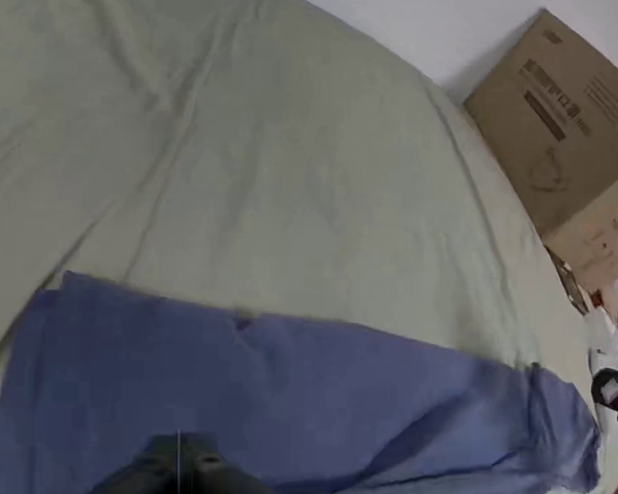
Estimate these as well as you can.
farther object (pixel x=387, y=46 | pixel x=37, y=404) = Pixel x=387, y=46
farther object (pixel x=78, y=482 | pixel x=192, y=396) = Pixel x=192, y=396
farther object (pixel x=450, y=43 | pixel x=306, y=50) = Pixel x=450, y=43
distance camera to pixel x=347, y=249 = 33.8 centimetres
3D dist pixel x=37, y=404 to pixel x=347, y=249 = 26.7 centimetres
point-to-point distance pixel x=306, y=50–pixel x=387, y=46 = 61.6 centimetres
pixel x=78, y=482 / pixel x=450, y=43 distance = 137.3 centimetres
